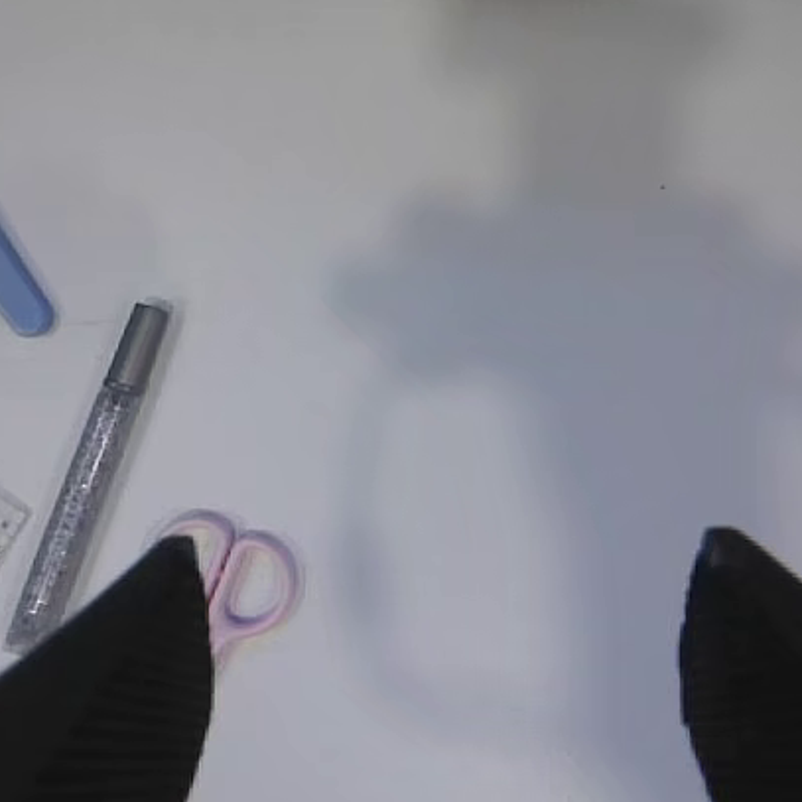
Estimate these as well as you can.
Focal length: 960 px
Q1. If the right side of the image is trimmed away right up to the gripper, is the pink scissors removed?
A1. No

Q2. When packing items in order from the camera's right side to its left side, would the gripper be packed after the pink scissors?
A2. No

